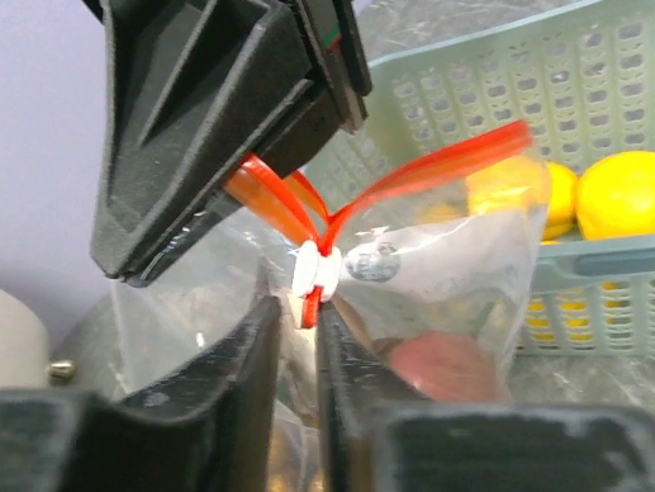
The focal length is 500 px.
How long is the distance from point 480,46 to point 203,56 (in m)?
0.274

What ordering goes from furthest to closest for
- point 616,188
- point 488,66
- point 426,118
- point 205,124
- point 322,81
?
point 426,118
point 488,66
point 616,188
point 322,81
point 205,124

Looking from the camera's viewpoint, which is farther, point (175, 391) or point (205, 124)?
point (205, 124)

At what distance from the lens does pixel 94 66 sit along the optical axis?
581mm

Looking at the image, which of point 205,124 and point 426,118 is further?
point 426,118

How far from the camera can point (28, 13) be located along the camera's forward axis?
52.0cm

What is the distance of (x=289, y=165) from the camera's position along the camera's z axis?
155mm

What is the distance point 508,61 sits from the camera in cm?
35.7

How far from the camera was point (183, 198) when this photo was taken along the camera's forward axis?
0.129 m

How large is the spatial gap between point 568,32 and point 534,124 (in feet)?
0.262

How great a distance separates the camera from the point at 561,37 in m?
0.333

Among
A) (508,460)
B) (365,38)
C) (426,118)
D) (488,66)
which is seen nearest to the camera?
(508,460)

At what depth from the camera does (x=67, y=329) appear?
26.63 inches

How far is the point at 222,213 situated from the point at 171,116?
30 millimetres

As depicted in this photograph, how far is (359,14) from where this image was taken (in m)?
0.807

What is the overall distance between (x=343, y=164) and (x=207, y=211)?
274mm

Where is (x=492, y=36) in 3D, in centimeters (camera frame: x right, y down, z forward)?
(11.4, -14.5, 34.5)

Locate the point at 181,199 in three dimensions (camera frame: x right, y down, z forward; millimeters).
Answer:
(-38, -12, 129)

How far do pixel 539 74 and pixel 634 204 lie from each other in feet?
0.372

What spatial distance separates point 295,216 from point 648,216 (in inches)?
10.78

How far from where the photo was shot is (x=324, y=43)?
13.7cm

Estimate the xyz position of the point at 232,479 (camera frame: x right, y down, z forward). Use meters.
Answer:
(-0.014, 0.034, 0.072)

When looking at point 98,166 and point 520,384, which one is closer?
point 520,384
